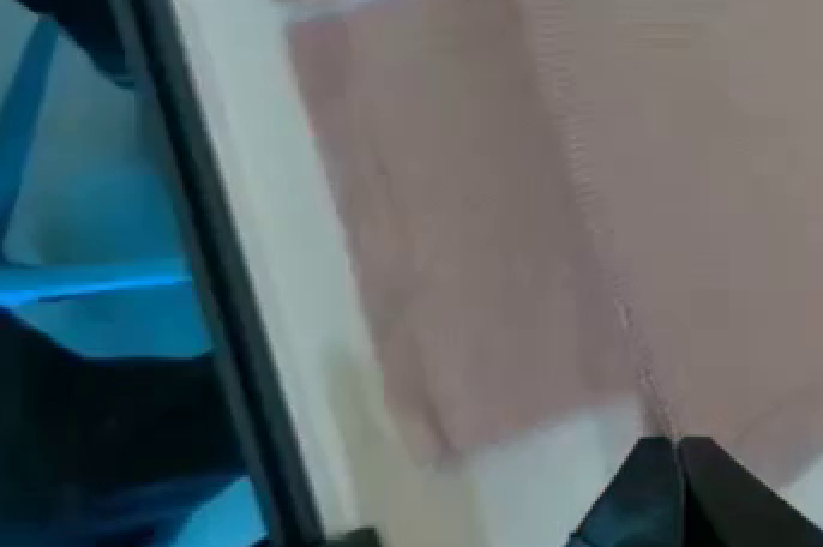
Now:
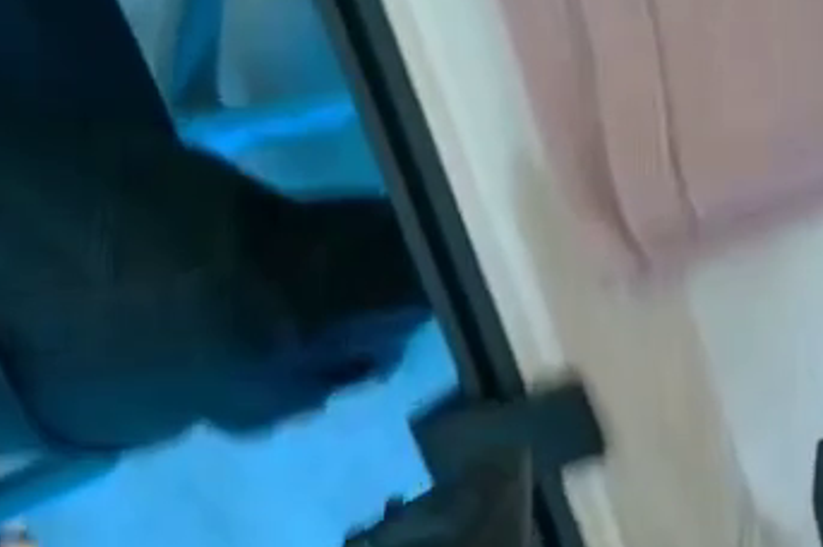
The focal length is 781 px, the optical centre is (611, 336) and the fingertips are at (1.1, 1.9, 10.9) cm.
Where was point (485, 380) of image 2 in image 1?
[290, 535]
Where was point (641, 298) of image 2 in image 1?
[443, 476]
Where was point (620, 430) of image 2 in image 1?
out of view
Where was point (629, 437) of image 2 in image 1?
out of view
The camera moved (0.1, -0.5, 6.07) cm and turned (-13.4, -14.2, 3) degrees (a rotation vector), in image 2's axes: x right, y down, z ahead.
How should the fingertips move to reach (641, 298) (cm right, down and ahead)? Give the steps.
In image 1: (443, 476)
Lens distortion: small
Without the rotation = (443, 476) rotated by (13.4, 14.2, -3) degrees = (643, 293)
Shift in y = 293 - 298 = -5 px, too small to triangulate
Depth ≈ 20.6 cm
Right of the camera = (x - centre x) × depth / focal length = (641 - 611) × 20.6 / 781 = 0.8 cm
Down from the camera = (y - centre y) × depth / focal length = (298 - 336) × 20.6 / 781 = -1.0 cm
Offset = (right, down, depth) - fingertips = (0.8, -1.0, 20.6) - (1.1, 1.9, 10.9) = (-0.3, -2.9, 9.7) cm
Is that point where the fingertips would close? no
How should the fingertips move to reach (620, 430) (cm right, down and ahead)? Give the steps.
In image 1: out of view, so can't triangulate
Depth ≈ 22.0 cm
Right of the camera = (x - centre x) × depth / focal length = (620 - 611) × 22.0 / 781 = 0.3 cm
Down from the camera = (y - centre y) × depth / focal length = (430 - 336) × 22.0 / 781 = 2.6 cm
Offset = (right, down, depth) - fingertips = (0.3, 2.6, 22.0) - (1.1, 1.9, 10.9) = (-0.8, 0.7, 11.1) cm
Is that point where the fingertips would close? no
